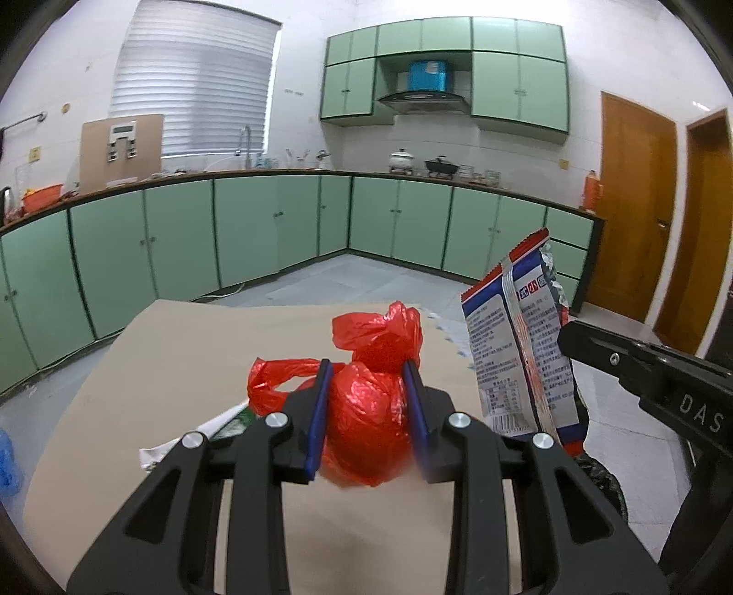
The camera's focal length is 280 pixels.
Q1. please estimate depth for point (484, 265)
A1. approximately 2.02 m

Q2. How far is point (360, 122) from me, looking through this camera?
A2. approximately 2.52 m

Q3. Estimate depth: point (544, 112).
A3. approximately 1.42 m

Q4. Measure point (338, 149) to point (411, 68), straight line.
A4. approximately 1.24 m

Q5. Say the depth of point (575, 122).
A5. approximately 1.59 m

